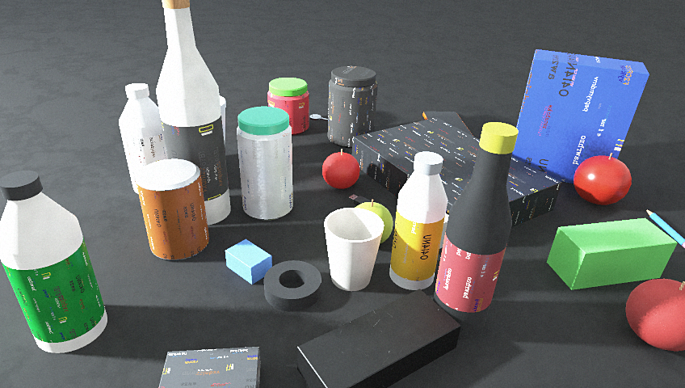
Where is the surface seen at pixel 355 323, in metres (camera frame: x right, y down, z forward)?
(0.013, 0.130, 0.479)

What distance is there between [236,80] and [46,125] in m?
0.44

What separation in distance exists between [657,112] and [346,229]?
0.94m

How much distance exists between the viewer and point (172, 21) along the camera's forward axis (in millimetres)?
547

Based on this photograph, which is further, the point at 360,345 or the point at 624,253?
the point at 624,253

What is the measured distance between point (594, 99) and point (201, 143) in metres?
0.59

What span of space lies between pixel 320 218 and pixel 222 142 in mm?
175

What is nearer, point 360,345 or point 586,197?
point 360,345

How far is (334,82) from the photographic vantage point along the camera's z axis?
0.85m

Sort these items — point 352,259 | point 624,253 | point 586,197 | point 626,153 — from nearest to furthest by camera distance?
point 352,259 → point 624,253 → point 586,197 → point 626,153

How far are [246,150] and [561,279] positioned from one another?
43.4cm

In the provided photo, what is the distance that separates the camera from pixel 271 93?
35.56 inches

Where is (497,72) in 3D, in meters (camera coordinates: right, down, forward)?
(0.440, -0.344, 1.348)

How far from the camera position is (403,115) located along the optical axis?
3.438 feet

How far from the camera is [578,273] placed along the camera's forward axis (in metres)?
0.57

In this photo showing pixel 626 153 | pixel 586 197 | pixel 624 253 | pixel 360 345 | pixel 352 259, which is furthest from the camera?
pixel 626 153

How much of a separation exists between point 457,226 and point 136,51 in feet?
4.13

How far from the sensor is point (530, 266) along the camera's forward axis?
0.62 metres

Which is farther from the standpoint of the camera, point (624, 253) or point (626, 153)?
point (626, 153)

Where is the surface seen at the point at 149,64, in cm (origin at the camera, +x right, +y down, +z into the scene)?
(-52.1, -35.1, 129.0)

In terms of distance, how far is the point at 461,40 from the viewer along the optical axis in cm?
165.9

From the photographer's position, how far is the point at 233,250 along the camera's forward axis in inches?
22.98

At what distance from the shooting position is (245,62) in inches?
52.59
